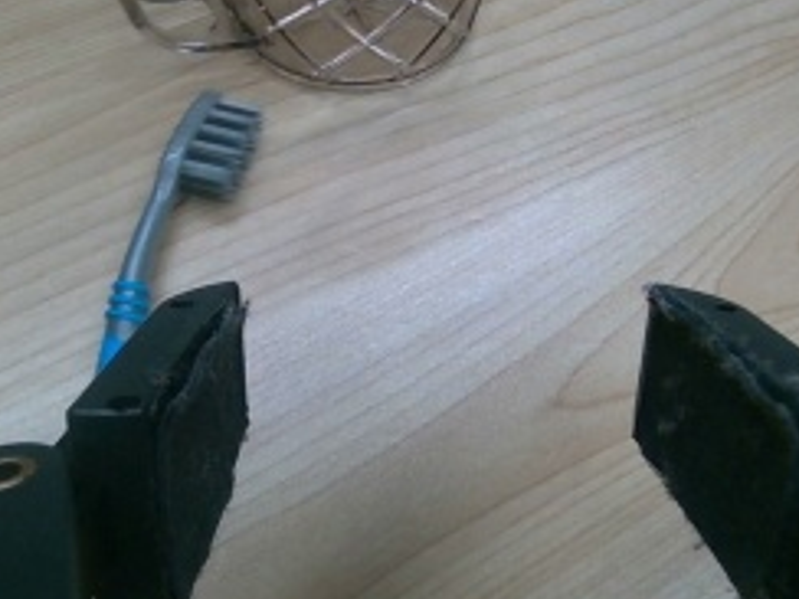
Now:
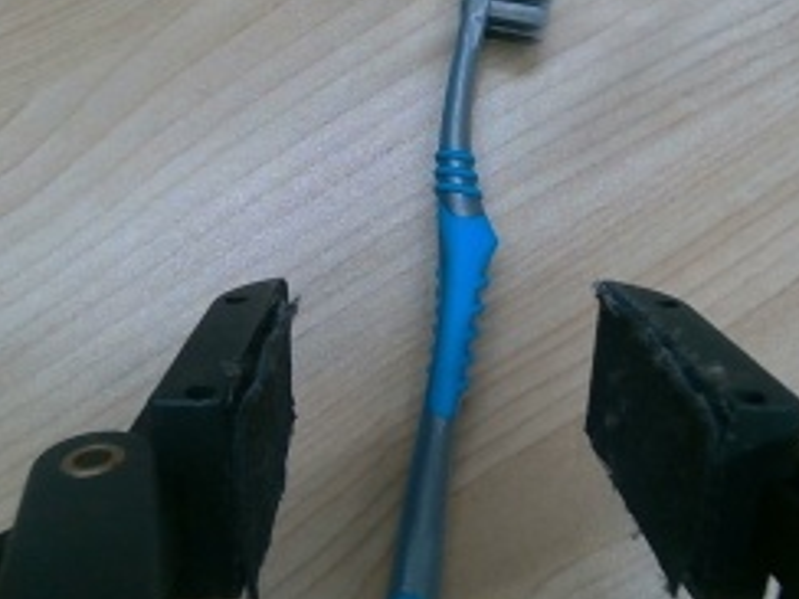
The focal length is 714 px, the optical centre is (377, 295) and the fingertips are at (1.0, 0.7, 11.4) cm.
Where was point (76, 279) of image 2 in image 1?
out of view
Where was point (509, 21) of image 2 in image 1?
[200, 178]
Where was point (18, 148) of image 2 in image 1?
out of view
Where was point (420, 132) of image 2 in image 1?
[114, 269]
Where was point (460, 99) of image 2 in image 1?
[143, 241]
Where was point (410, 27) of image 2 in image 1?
[125, 181]
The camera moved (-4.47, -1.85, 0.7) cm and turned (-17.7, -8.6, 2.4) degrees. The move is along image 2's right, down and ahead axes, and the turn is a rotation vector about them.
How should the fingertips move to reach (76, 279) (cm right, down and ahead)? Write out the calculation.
Same point in image 1: out of view, so can't triangulate
Depth ~ 14.9 cm
Right of the camera = (x - centre x) * depth / focal length = (76 - 377) * 14.9 / 714 = -6.3 cm
Down from the camera = (y - centre y) * depth / focal length = (279 - 295) * 14.9 / 714 = -0.3 cm
Offset = (right, down, depth) - fingertips = (-6.3, -0.3, 14.9) - (1.0, 0.7, 11.4) = (-7.3, -1.0, 3.5) cm
Would closing now pinch that exact spot? no
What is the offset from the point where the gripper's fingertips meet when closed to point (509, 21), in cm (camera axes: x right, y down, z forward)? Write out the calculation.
Same point in image 1: (200, 178)
Lens distortion: small
Without the rotation = (200, 178) rotated by (17.7, 8.6, -2.4) degrees = (289, -56)
Parallax in x = 289 - 509 = -220 px
Pixels from centre = 289 - 377 = -88 px
Depth = (focal length * move right - pixels from centre * move ahead) / parallax = (714 * (-4.47) - (-88) * 0.7) / (-220) = (-3191.58 - (-61.6)) / (-220) = -3129.98 / (-220) = 14.2 cm
Right of the camera = (x - centre x) * depth / focal length = (509 - 377) * 14.2 / 714 = 2.6 cm
Down from the camera = (y - centre y) * depth / focal length = (21 - 295) * 14.2 / 714 = -5.4 cm
Offset = (right, down, depth) - fingertips = (2.6, -5.4, 14.2) - (1.0, 0.7, 11.4) = (1.6, -6.1, 2.8) cm
Would closing now pinch that exact spot? no
